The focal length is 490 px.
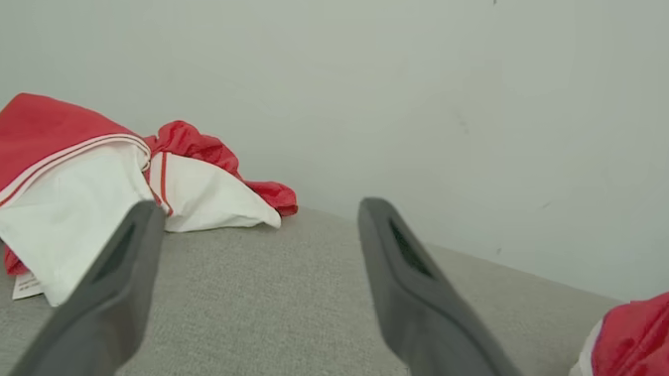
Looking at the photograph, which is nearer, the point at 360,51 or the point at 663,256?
the point at 360,51

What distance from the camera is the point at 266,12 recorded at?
643mm

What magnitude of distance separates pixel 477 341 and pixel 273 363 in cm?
22.9

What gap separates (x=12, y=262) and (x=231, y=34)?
467mm

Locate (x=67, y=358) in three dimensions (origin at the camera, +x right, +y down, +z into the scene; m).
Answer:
(-0.037, 0.024, 0.065)

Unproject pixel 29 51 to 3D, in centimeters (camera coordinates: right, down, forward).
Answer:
(-45.7, -20.4, 66.1)

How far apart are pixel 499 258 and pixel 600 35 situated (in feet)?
1.103

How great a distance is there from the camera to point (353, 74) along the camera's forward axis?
2.222 ft

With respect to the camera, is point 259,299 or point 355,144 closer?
point 259,299

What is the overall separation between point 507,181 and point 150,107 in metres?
0.524

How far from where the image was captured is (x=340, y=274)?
386 mm

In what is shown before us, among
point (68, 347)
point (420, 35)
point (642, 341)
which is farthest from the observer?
point (420, 35)

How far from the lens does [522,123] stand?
706 mm

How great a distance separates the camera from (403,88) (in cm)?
68.5

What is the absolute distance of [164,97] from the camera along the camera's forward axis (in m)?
0.692

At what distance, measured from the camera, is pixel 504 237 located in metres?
0.781

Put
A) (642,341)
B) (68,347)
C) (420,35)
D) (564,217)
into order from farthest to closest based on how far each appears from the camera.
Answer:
(564,217) → (420,35) → (642,341) → (68,347)

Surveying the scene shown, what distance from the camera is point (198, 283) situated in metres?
0.321

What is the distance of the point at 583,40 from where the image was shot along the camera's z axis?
66.1 centimetres

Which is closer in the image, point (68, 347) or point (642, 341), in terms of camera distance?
point (68, 347)

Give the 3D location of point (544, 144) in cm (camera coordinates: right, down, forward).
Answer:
(27.8, -6.1, 71.8)

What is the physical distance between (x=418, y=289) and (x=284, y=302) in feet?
0.859

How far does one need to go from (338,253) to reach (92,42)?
0.501 m
